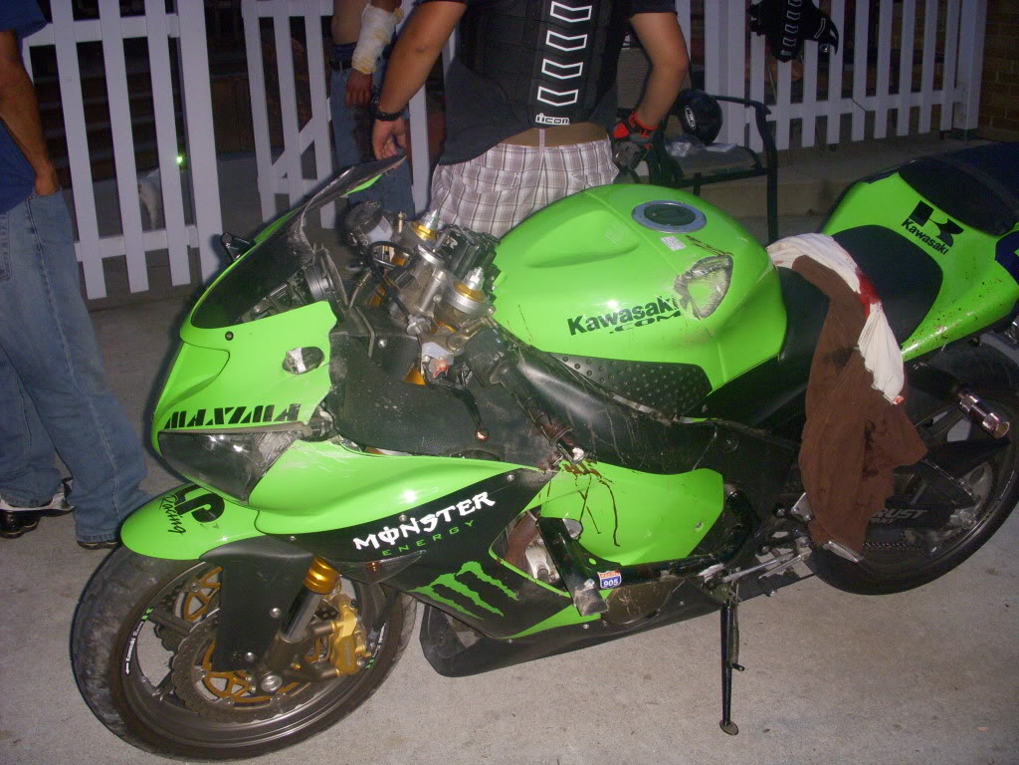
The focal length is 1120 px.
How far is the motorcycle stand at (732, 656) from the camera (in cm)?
206.0
